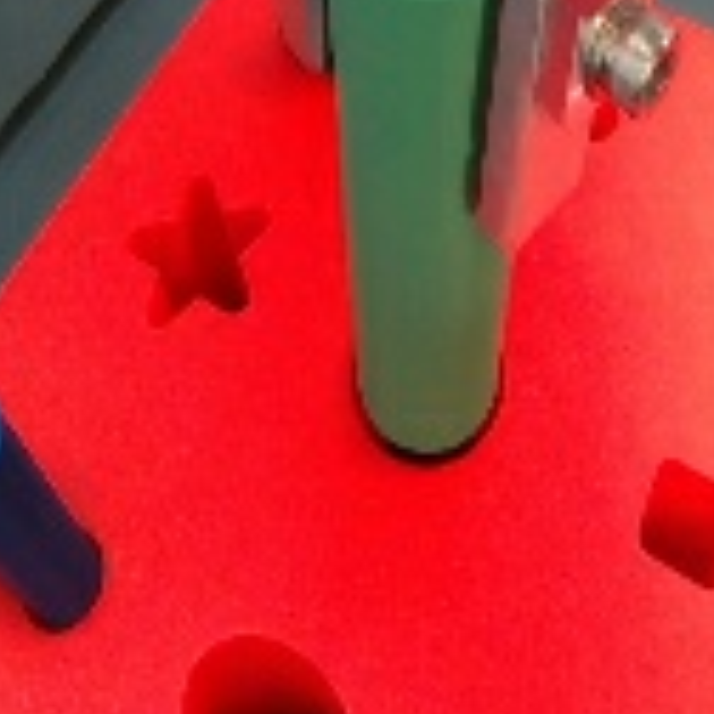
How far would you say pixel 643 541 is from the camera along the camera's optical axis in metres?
0.216

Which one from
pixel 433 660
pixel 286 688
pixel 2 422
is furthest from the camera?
pixel 286 688

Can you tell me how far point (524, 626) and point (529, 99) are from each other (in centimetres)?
9.5

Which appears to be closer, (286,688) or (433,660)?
(433,660)

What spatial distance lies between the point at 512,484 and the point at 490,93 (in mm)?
84

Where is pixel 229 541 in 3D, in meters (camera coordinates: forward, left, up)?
(0.197, 0.028, -0.030)

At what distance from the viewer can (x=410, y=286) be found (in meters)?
0.161

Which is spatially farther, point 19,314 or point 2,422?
point 19,314

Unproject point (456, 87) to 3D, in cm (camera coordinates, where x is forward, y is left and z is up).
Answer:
(12.7, -1.4, 2.9)

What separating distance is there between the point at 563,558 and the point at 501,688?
0.082ft

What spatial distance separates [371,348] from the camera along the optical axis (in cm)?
18.4

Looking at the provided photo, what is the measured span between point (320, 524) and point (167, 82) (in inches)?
4.54

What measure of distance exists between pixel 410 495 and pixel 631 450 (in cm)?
5.0

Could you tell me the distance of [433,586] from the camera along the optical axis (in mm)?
189

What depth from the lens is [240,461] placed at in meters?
0.205

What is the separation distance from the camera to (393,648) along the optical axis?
0.185 meters

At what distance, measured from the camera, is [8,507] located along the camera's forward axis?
161 millimetres

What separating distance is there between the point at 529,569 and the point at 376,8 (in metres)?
0.103

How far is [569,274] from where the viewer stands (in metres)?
0.216

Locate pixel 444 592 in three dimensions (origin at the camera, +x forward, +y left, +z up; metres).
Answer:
(0.188, -0.019, -0.037)

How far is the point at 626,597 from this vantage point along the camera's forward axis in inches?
7.23

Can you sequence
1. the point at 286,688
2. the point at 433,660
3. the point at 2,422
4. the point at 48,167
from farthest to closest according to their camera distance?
1. the point at 48,167
2. the point at 286,688
3. the point at 433,660
4. the point at 2,422

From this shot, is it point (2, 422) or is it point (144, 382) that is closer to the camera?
point (2, 422)
